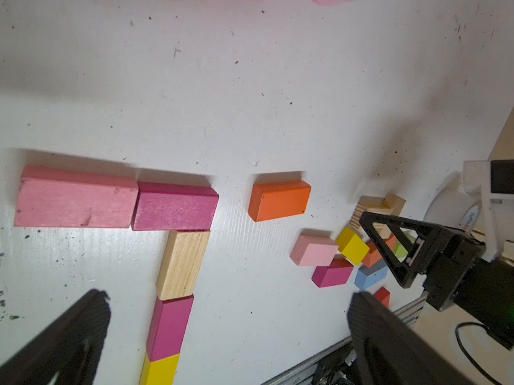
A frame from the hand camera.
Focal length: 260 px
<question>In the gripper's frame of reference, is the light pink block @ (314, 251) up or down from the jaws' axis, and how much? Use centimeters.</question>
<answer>Shift 12.9 cm down.</answer>
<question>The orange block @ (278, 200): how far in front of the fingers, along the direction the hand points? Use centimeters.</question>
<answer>12.9 cm more.</answer>
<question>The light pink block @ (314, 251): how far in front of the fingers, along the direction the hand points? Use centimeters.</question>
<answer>15.2 cm more.</answer>
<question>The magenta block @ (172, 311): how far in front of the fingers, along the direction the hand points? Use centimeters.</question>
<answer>7.5 cm more.</answer>
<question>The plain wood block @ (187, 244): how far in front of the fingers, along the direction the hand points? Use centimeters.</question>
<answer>8.8 cm more.</answer>
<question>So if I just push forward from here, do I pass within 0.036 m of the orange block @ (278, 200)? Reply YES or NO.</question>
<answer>NO.</answer>
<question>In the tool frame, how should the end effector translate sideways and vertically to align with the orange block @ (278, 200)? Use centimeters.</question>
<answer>The sideways and vertical offset from the gripper's axis to the orange block @ (278, 200) is 4.4 cm right and 4.8 cm down.</answer>
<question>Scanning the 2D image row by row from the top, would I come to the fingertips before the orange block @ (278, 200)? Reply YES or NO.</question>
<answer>NO.</answer>
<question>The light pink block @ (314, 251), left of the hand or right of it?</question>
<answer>Right, no doubt.</answer>
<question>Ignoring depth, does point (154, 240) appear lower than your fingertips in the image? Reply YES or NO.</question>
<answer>NO.</answer>
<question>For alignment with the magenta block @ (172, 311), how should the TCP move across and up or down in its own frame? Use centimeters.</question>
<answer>Move the gripper 4.9 cm left and 11.6 cm down.</answer>
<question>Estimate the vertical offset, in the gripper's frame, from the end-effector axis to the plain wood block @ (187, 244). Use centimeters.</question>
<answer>Shift 5.8 cm down.</answer>
